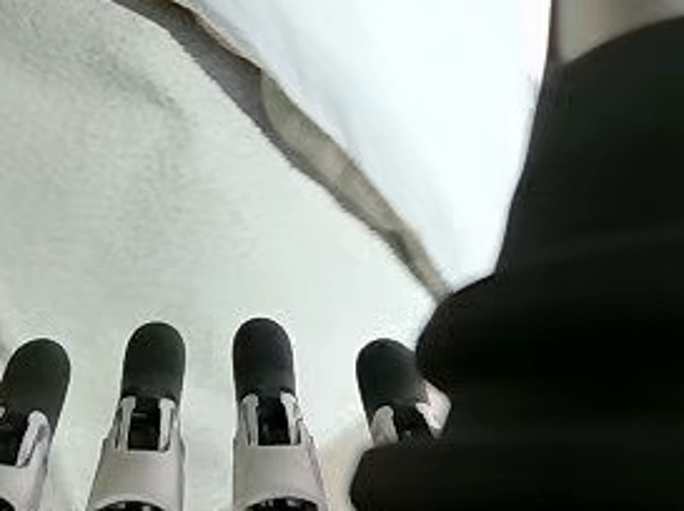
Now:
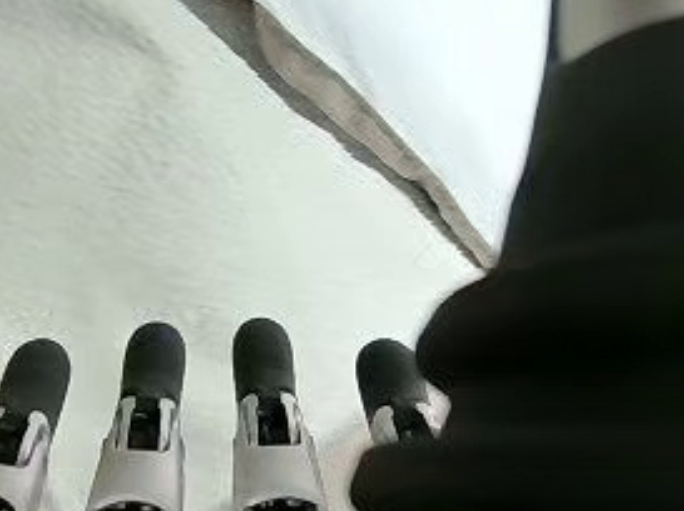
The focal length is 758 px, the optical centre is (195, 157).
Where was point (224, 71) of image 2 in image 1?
[234, 127]
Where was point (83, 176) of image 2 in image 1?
[107, 216]
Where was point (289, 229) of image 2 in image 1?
[284, 271]
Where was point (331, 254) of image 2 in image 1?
[320, 295]
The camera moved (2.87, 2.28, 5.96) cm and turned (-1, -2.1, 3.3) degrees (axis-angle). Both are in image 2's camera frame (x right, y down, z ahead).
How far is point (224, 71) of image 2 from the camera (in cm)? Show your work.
Match in image 1: (234, 127)
Lens distortion: small
With the camera's turn undone = (234, 127) rotated by (1, 2.1, -3.3) degrees = (260, 111)
Shift in y = 111 - 71 = 40 px
Pixels from centre = 111 - 157 = -46 px
Depth = (focal length * move down - pixels from centre * move ahead) / shift = (758 * 2.28 - (-46) * 5.96) / 40 = (1728.24 - (-274.16)) / 40 = 2002.4 / 40 = 50.1 cm
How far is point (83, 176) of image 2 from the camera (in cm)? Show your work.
Match in image 1: (107, 216)
Lens distortion: small
With the camera's turn undone = (107, 216) rotated by (1, 2.1, -3.3) degrees = (138, 207)
Shift in x = 138 - 83 = 55 px
Pixels from centre = 138 - 195 = -57 px
Depth = (focal length * move right - pixels from centre * move ahead) / shift = (758 * 2.87 - (-57) * 5.96) / 55 = (2175.46 - (-339.72)) / 55 = 2515.18 / 55 = 45.7 cm
